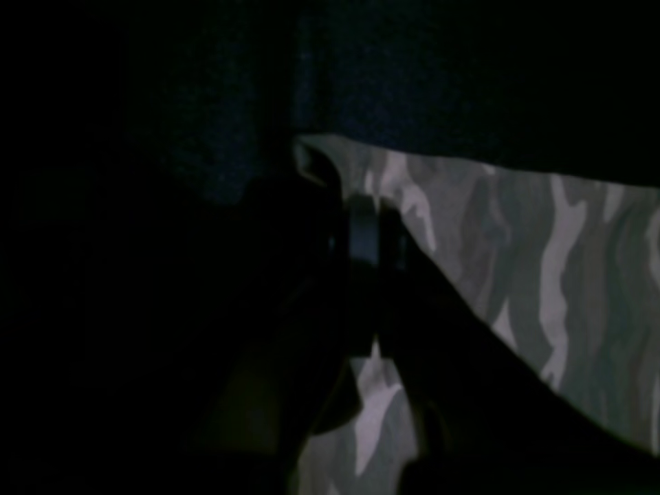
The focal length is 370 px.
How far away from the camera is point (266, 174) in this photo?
0.393ft

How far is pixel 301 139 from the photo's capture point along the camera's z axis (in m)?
0.120

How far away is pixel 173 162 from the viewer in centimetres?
11.8

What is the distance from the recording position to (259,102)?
0.116 metres

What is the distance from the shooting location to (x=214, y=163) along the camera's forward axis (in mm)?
119

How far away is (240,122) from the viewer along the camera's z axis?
11.7 cm

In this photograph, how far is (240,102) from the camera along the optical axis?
0.115m

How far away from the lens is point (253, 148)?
11.9 centimetres

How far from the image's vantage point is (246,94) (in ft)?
0.375
